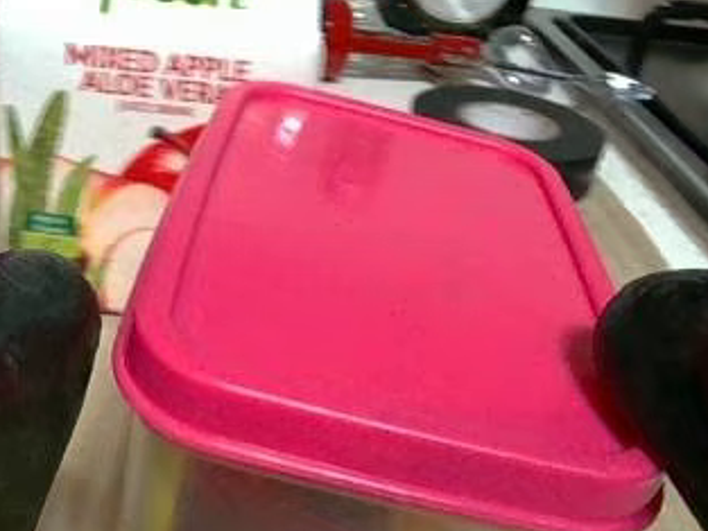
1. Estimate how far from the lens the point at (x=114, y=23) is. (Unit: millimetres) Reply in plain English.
The range from the camera to the point at (x=114, y=23) is 173 mm.
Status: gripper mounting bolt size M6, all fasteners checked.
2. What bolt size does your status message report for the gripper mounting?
M6
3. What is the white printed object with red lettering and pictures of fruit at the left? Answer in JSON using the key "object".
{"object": "mixed apple and aloe vera carton"}
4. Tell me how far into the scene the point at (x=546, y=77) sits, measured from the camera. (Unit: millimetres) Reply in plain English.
Relative to the camera, the point at (x=546, y=77) sits at a depth of 390 mm.
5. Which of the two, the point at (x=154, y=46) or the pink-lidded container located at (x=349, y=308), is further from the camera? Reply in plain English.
Of the point at (x=154, y=46) and the pink-lidded container located at (x=349, y=308), the camera is farther from the point at (x=154, y=46).
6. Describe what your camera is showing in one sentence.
A clear container with a bright pink lid sits between two dark gripper fingers, with a mixed apple and aloe vera drink carton, a black ring-shaped roll and part of what looks like a stove behind it.
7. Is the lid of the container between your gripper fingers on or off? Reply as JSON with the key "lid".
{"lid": "on"}
